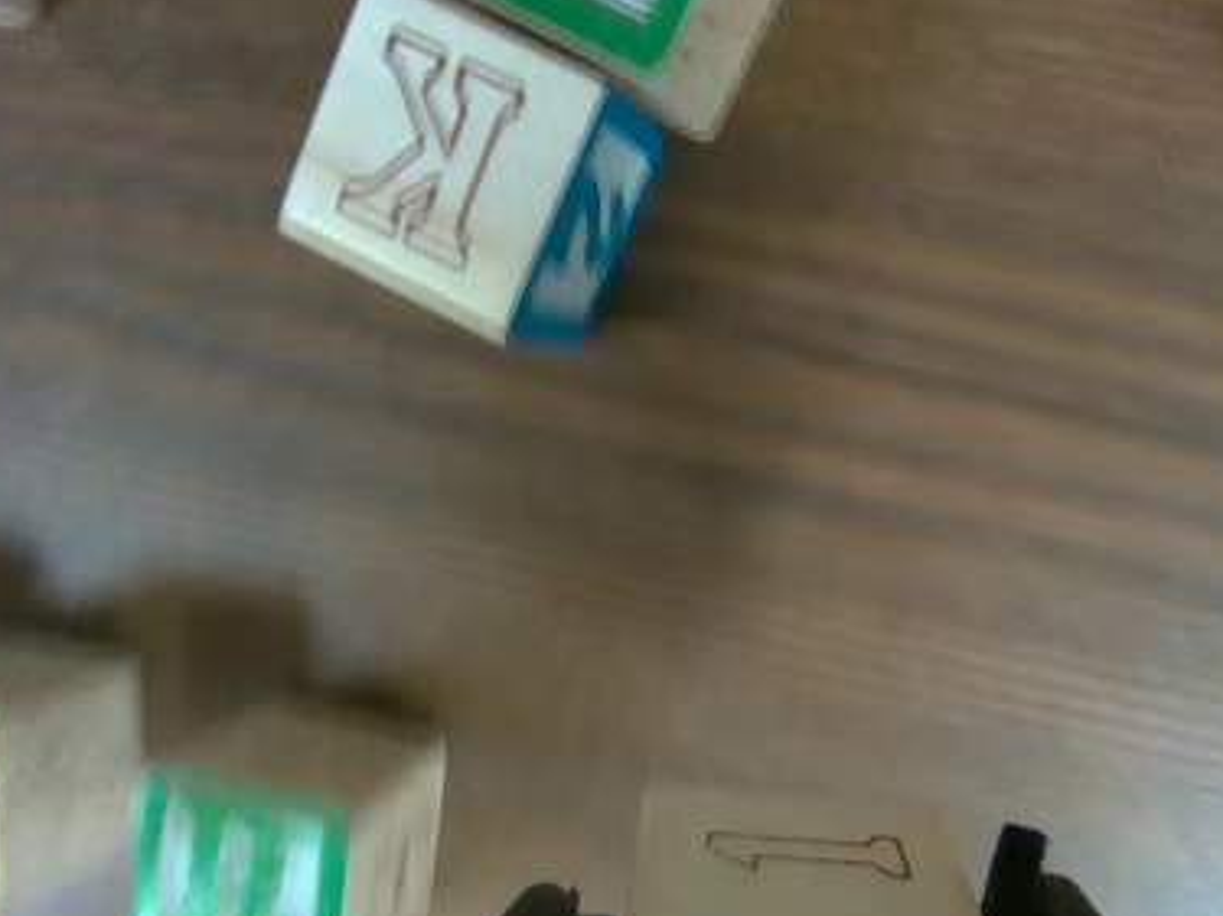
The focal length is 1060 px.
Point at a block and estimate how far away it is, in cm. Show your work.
Position in the image: (474, 171)
Edges: (321, 99), (623, 245)
Apparent span = √((623 − 321)² + (245 − 99)²) = 335 px
Actual span ≈ 3.9 cm
Distance from the camera = focal length × actual span ÷ apparent span = 1060 × 3.9 ÷ 335 = 12.3 cm
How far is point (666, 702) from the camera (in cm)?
15.4
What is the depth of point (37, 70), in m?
0.152
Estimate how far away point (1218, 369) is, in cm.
13.5
